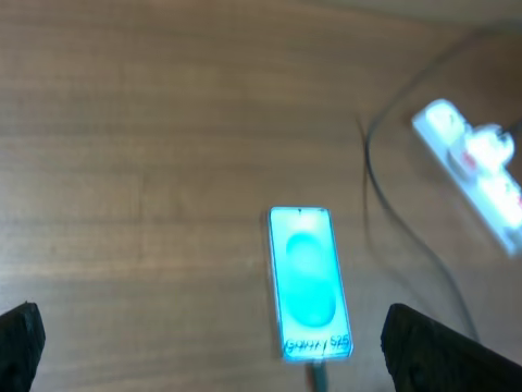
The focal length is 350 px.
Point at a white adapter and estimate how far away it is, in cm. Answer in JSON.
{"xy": [473, 151], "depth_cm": 41.0}
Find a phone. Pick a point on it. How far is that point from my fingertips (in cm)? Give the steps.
Where the fingertips would meet: pixel (213, 321), depth: about 9.5 cm
Phone: pixel (307, 276), depth: about 35.2 cm
Forward = object depth - fingertip depth = 35.2 - 9.5 = 25.7 cm
Right of the fingertips: about 9.1 cm
Down from the fingertips: about 4.5 cm
Distance = sqrt(forward^2 + right^2 + down^2) = sqrt(25.7^2 + 9.1^2 + 4.5^2) = 27.6 cm
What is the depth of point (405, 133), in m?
0.468
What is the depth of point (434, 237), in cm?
41.5
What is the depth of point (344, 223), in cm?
39.2
